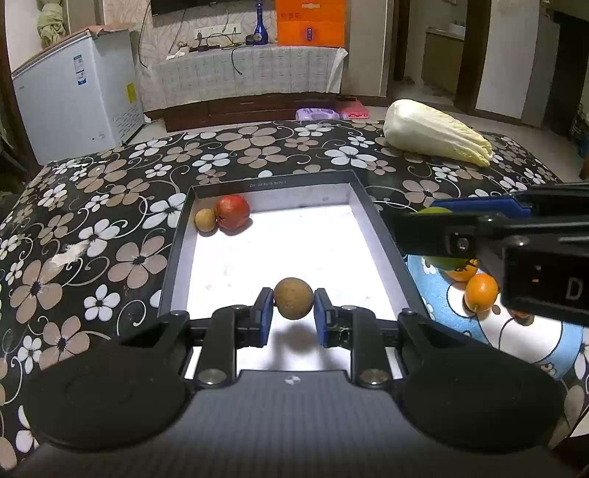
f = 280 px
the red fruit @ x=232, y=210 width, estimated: 1.3 inches
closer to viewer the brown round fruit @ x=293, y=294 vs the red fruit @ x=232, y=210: the brown round fruit
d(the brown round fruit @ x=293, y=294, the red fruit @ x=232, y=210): 5.5 inches
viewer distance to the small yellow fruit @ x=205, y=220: 10.3 inches
